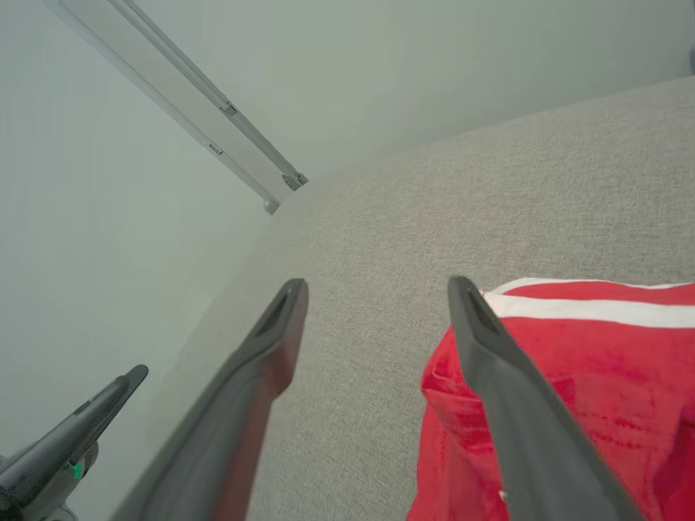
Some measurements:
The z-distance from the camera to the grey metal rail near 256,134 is 33.9 in.
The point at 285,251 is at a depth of 18.7 in.
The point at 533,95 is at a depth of 21.3 in.
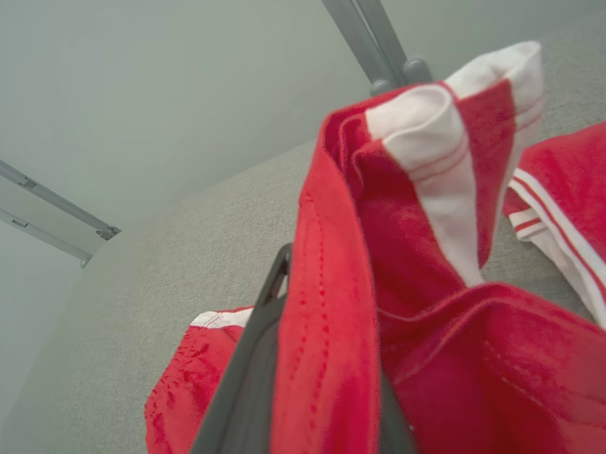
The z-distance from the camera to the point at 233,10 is 20.1 in.
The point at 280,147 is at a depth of 27.8 in.
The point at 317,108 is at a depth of 24.9 in.
